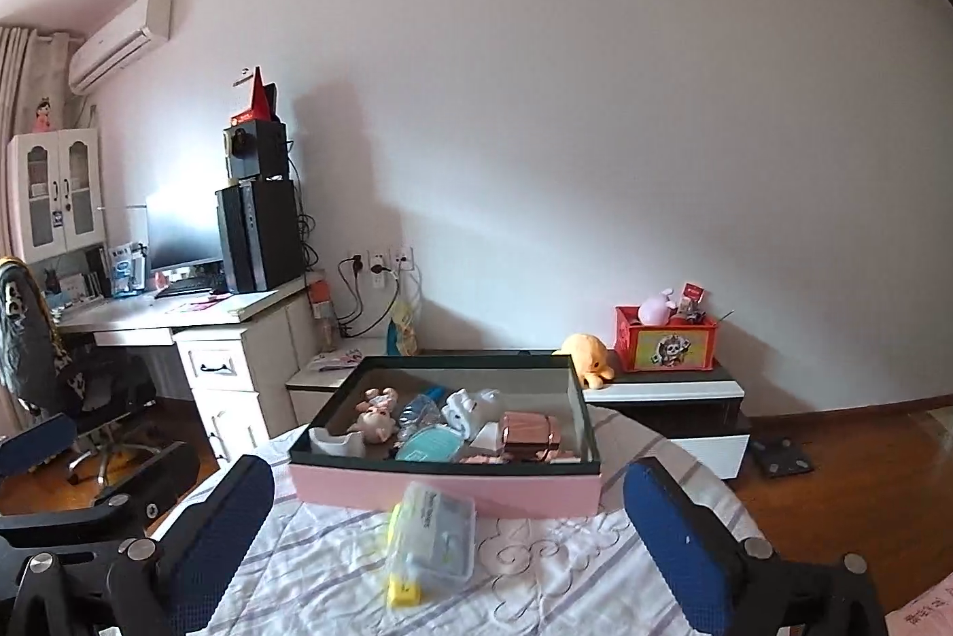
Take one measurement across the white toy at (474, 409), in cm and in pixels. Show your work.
Physical size ≈ 4.4 cm
Endpoints: (460, 390), (485, 423)
Size in pixels = √((485 − 460)² + (423 − 390)²) = 41 px
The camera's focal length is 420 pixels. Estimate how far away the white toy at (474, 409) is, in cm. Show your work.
Distance from the camera = focal length × physical size ÷ size in pixels = 420 × 4.4 ÷ 41 = 45.1 cm
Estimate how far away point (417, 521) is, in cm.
28.7
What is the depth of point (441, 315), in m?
1.535
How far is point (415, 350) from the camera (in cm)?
150.3
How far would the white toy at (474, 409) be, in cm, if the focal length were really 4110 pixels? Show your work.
Distance from the camera = focal length × physical size ÷ size in pixels = 4110 × 4.4 ÷ 41 = 441.1 cm
